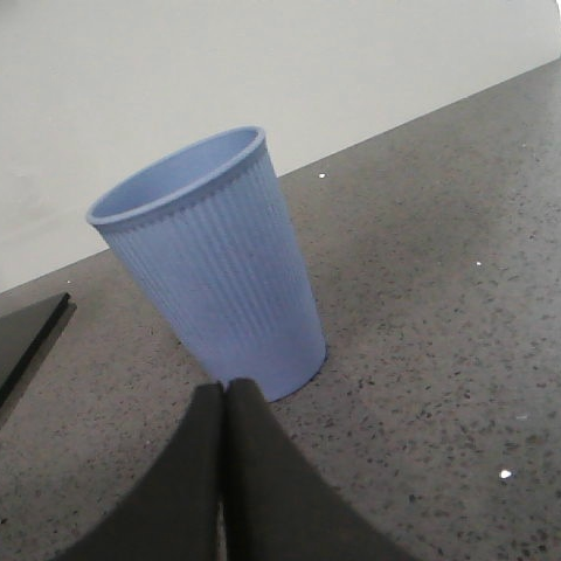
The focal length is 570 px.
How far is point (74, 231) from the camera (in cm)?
59.2
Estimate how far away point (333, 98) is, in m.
0.526
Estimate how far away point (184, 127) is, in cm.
54.4
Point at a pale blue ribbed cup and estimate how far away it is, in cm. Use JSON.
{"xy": [196, 224], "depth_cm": 21.0}
